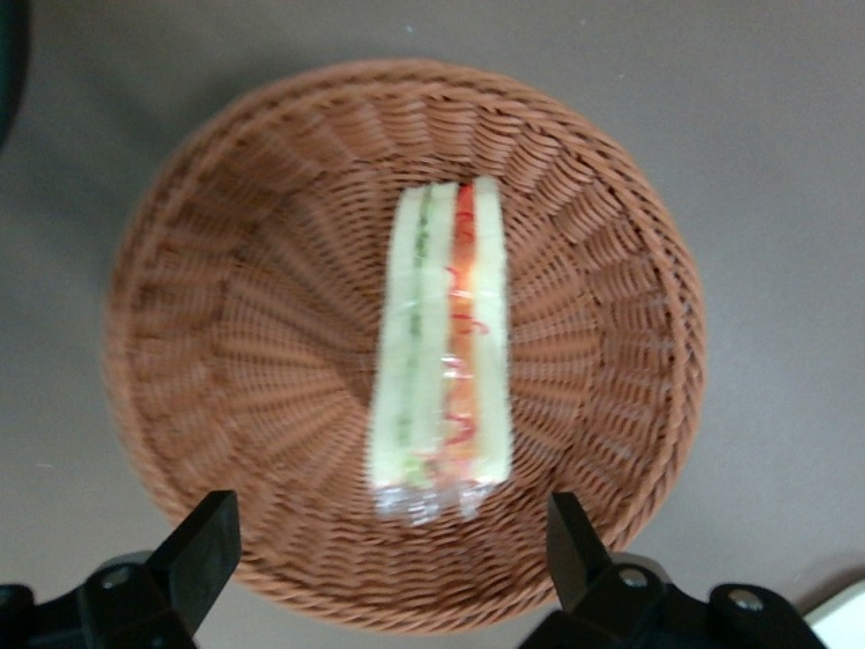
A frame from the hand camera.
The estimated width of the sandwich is 5.2 cm.
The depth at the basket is 29.0 cm.
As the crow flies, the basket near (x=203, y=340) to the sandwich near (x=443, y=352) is 16.0 cm.
